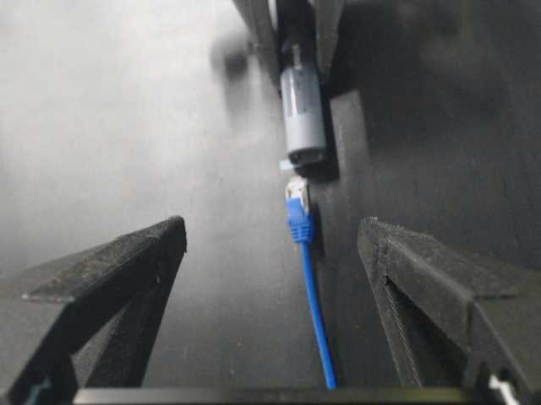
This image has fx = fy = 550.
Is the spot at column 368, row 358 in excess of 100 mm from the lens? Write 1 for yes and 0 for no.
1
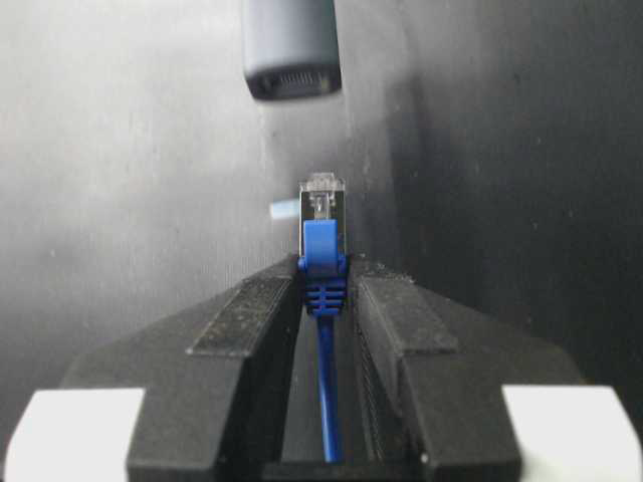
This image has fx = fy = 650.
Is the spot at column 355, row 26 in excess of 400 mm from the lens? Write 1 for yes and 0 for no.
0
